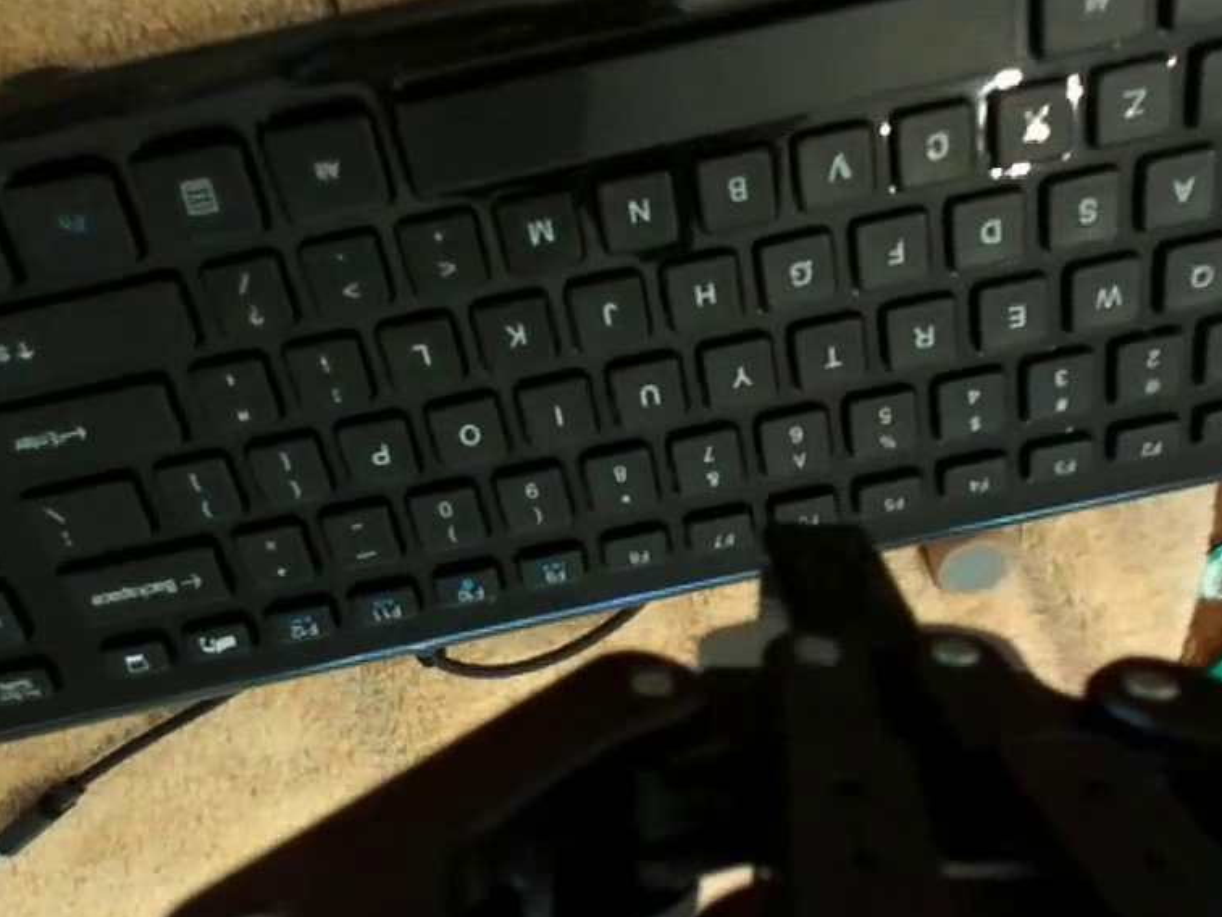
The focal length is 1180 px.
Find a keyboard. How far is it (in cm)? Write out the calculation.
Pixel: (210, 370)
Edges: (428, 1), (560, 615)
Size in pixels = sqrt((560 - 428)^2 + (615 - 1)^2) = 628 px
Actual size: about 13.2 cm
Distance = focal length * actual size / size in pixels = 1180 * 13.2 / 628 = 24.8 cm
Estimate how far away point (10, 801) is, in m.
0.32
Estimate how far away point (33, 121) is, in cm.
21.1
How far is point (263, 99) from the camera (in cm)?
21.1
